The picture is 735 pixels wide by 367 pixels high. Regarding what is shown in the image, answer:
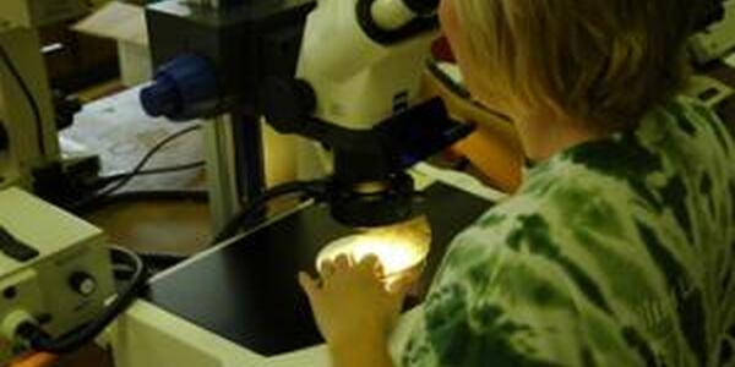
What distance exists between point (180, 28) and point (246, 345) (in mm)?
339

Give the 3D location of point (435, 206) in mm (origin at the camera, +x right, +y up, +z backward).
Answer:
(92, -31, -1349)

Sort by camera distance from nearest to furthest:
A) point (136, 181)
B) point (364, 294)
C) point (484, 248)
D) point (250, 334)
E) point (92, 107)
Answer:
point (484, 248)
point (364, 294)
point (250, 334)
point (136, 181)
point (92, 107)

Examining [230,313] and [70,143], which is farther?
[70,143]

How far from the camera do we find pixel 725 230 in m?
0.75

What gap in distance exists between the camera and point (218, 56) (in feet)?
3.21

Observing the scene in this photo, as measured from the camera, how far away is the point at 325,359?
3.35 feet

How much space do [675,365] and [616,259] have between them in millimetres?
113

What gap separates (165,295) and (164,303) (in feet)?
0.07

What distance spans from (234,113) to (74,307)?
31 cm

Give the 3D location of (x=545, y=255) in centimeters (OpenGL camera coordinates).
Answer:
(12, -5, -64)

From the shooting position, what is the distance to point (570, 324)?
636mm

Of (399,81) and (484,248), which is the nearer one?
(484,248)

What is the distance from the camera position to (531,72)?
68 centimetres

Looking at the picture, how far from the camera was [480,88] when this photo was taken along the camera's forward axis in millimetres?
744

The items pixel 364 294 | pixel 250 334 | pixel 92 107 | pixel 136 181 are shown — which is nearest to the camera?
pixel 364 294

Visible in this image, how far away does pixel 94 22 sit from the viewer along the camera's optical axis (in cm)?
160

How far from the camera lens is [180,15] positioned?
100 centimetres

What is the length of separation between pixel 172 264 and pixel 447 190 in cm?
40

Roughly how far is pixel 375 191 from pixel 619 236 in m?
0.35

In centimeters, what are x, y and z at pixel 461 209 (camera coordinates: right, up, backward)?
(13, -4, -134)

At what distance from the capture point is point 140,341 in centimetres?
114
